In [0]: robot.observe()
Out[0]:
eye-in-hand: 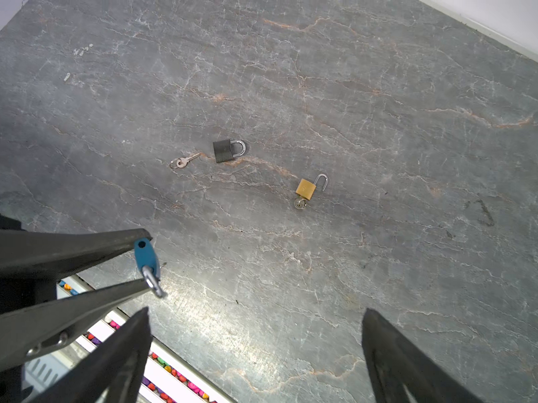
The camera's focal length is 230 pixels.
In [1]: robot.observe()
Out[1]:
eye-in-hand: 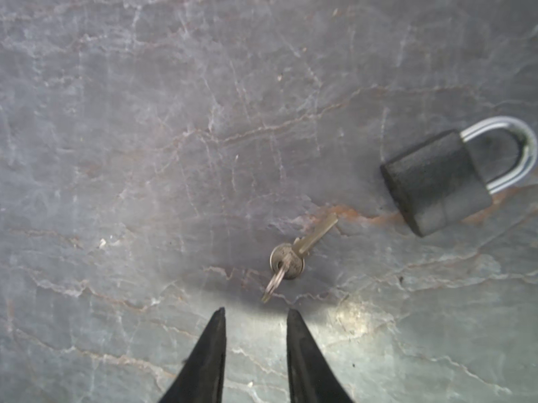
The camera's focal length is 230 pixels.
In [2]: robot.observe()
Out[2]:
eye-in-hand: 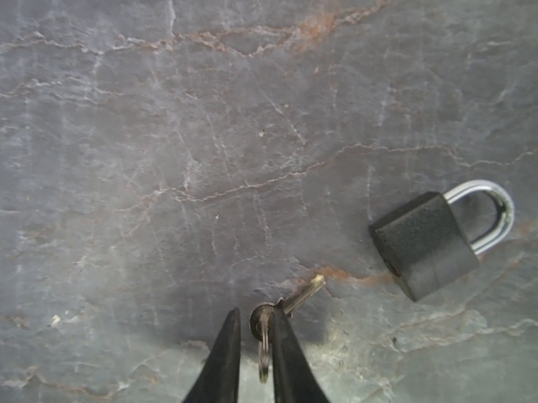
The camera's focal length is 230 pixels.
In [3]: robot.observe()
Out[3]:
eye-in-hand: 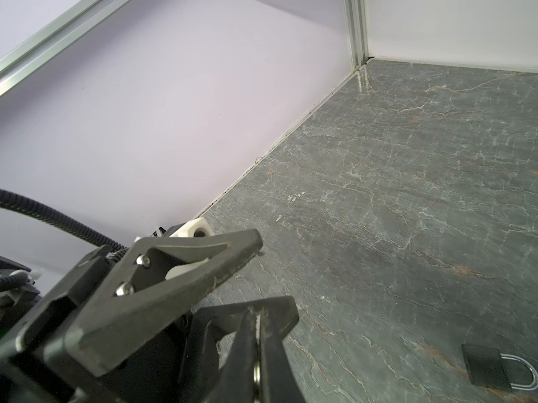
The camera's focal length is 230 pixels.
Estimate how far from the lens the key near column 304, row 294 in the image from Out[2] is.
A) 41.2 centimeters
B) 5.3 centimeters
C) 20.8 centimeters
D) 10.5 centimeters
D)
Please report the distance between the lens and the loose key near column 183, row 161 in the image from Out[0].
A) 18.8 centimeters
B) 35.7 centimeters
B)
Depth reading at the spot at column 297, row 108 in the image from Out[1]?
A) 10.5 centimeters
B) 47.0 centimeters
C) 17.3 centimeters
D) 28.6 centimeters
A)
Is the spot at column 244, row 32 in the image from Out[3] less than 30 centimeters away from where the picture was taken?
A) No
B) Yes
A)
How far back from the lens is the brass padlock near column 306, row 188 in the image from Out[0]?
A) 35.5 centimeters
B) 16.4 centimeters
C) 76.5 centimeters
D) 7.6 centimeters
A)
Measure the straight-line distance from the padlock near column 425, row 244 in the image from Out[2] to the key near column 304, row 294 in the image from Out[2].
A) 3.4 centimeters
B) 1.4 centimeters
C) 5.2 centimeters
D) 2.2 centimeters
C)
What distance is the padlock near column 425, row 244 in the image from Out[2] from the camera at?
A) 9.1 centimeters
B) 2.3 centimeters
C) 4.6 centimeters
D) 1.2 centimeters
A)
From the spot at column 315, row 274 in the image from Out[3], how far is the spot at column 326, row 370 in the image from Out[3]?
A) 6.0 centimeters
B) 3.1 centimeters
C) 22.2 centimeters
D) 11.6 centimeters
D)
